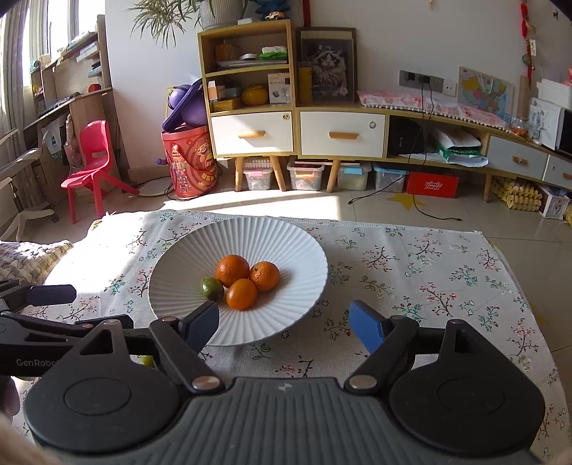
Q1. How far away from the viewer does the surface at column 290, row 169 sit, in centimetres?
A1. Estimated at 121.4 centimetres.

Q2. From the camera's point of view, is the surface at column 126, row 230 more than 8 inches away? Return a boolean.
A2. True

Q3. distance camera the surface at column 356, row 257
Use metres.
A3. About 0.371 metres from the camera.

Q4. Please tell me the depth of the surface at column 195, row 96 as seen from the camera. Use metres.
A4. Close to 1.044 metres.

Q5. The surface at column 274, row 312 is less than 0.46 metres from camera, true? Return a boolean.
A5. True

